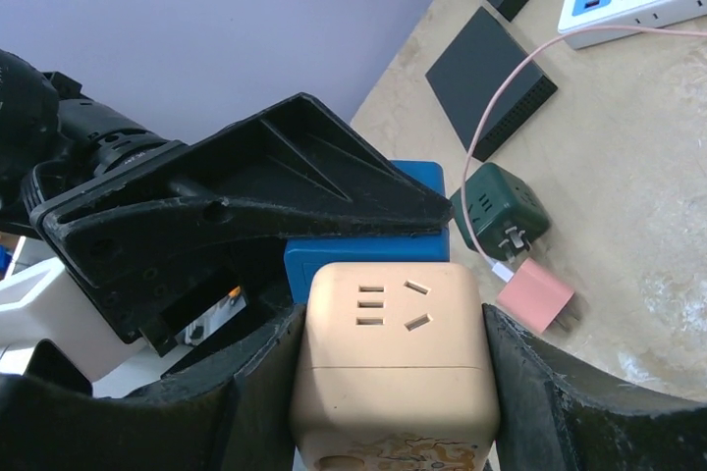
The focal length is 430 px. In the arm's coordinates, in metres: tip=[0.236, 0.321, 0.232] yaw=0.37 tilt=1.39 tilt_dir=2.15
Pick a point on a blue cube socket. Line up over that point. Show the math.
Blue cube socket: pixel (309, 252)
Where the gripper would land: (649, 382)
Error right in the picture ≈ -0.011 m
Error up in the picture ≈ 0.019 m
Picture right, in the arm's axes = (cos(yaw), sin(yaw)) = (cos(0.37), sin(0.37)) = (0.932, 0.362)
Picture up, in the arm's axes = (-sin(yaw), cos(yaw)) = (-0.362, 0.932)
Move = error right × picture right + error up × picture up = -0.011 × (0.932, 0.362) + 0.019 × (-0.362, 0.932) = (-0.017, 0.014) m
Goal = tip + move = (0.236, 0.321) + (-0.017, 0.014) = (0.219, 0.335) m
Length of the move = √((-0.017)² + 0.014²) = 0.022 m
Lined up to begin with (within 0.02 m)? 0.022 ≥ 0.02, so no
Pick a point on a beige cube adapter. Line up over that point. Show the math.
Beige cube adapter: pixel (396, 402)
Where the gripper would land: (649, 382)
Error right in the picture ≈ 0.022 m (measured parallel to the ground, though from here the point appears left of the landing spot)
Error up in the picture ≈ -0.032 m
Picture right, in the arm's axes = (cos(yaw), sin(yaw)) = (cos(0.37), sin(0.37)) = (0.932, 0.362)
Picture up, in the arm's axes = (-sin(yaw), cos(yaw)) = (-0.362, 0.932)
Move = error right × picture right + error up × picture up = 0.022 × (0.932, 0.362) + (-0.032) × (-0.362, 0.932) = (0.032, -0.022) m
Goal = tip + move = (0.236, 0.321) + (0.032, -0.022) = (0.268, 0.299) m
Length of the move = √(0.032² + (-0.022)²) = 0.039 m
Lined up to begin with (within 0.02 m)? 0.039 ≥ 0.02, so no
